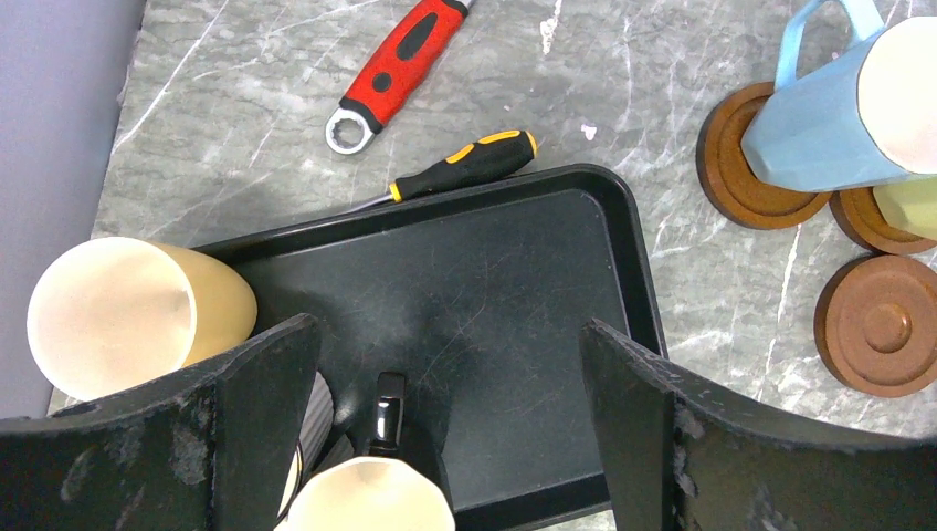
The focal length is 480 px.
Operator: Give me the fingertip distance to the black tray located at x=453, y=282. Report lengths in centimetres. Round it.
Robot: approx 20 centimetres
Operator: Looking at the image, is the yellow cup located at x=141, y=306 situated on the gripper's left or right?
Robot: I'd say left.
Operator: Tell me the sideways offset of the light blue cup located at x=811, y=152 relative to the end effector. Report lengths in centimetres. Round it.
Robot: For the light blue cup located at x=811, y=152: 21 centimetres to the right.
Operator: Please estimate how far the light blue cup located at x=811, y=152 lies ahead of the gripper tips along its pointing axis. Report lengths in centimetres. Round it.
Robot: About 15 centimetres.
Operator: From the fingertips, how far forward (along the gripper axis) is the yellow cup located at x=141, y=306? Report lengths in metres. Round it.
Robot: 0.08 metres ahead.
